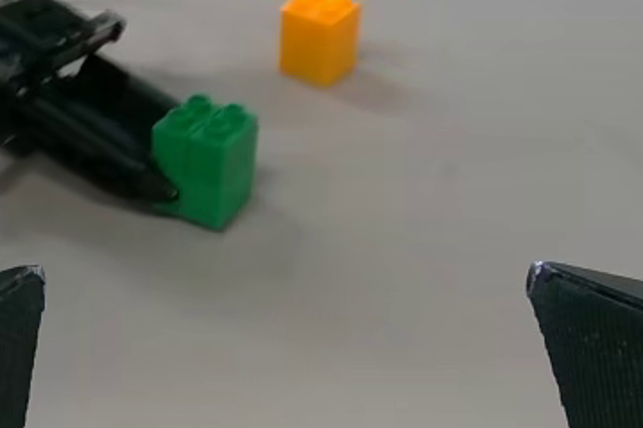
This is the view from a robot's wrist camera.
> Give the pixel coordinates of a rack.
I don't see the rack anywhere in the frame.
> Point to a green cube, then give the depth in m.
(206, 162), 0.273 m
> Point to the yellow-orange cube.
(319, 33)
